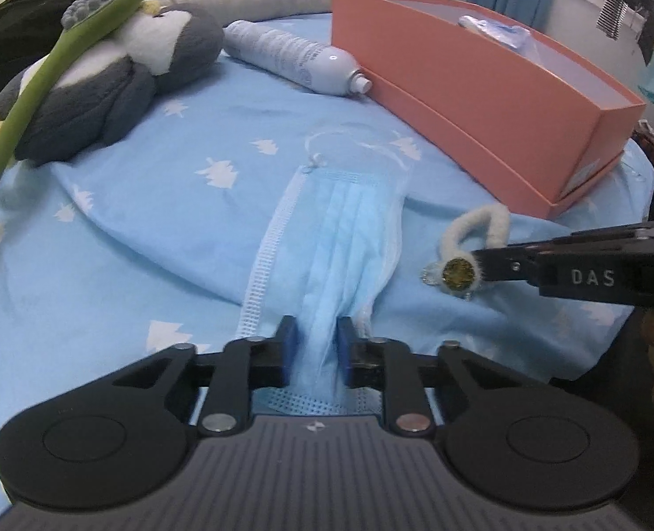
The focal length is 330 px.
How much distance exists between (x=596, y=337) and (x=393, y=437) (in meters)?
0.212

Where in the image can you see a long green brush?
(23,113)

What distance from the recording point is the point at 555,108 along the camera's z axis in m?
0.173

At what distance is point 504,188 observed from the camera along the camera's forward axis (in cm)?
24.8

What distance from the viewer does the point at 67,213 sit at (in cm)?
20.7

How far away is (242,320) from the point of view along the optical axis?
0.166m

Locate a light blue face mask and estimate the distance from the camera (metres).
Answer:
(340, 236), 0.191 metres

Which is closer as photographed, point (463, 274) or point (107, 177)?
point (463, 274)

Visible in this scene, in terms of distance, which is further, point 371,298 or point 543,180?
point 543,180

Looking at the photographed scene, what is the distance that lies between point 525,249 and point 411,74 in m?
0.225

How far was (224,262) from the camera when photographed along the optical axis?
18.8cm

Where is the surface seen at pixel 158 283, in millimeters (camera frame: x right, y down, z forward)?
(-104, 12, 185)

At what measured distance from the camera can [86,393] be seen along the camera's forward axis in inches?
2.29

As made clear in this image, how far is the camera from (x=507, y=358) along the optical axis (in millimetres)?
173

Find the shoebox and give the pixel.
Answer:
(472, 86)

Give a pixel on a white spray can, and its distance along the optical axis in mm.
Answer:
(296,60), 325 mm

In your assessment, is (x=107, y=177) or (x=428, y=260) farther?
(x=107, y=177)

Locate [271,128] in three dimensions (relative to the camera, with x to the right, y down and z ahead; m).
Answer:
(-0.052, -0.130, 0.293)

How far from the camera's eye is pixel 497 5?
59.65 inches

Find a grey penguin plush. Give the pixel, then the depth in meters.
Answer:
(111,86), 0.236 meters

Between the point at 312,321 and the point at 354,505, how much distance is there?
120mm

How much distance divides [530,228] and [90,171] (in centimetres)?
37.2
